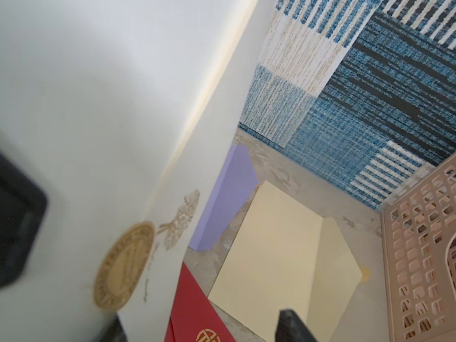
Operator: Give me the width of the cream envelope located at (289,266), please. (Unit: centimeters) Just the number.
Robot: 16.3
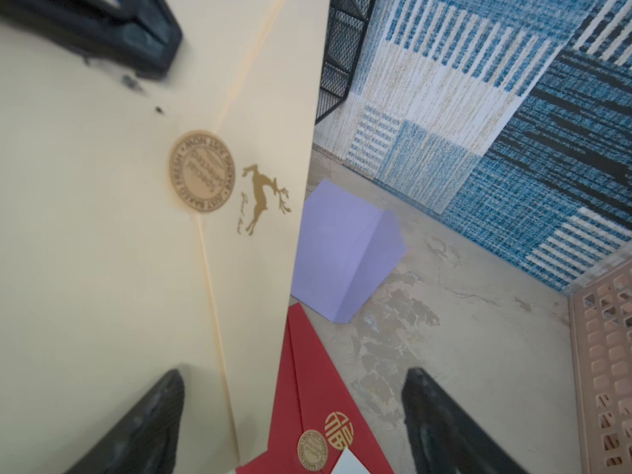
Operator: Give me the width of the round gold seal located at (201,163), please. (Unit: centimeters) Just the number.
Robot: 2.3
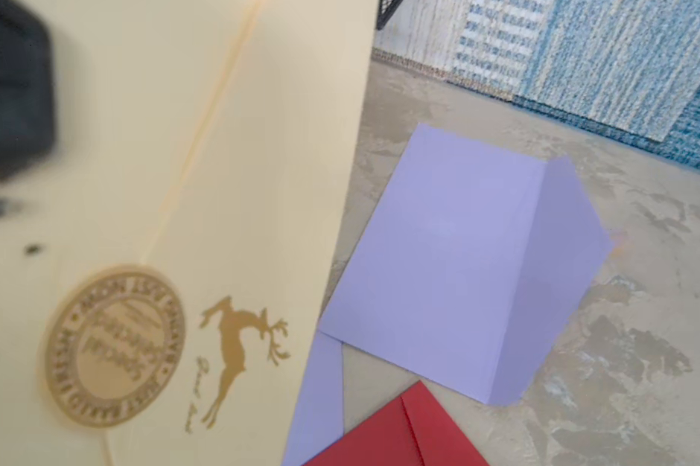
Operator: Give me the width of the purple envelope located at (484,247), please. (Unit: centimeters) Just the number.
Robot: 15.1
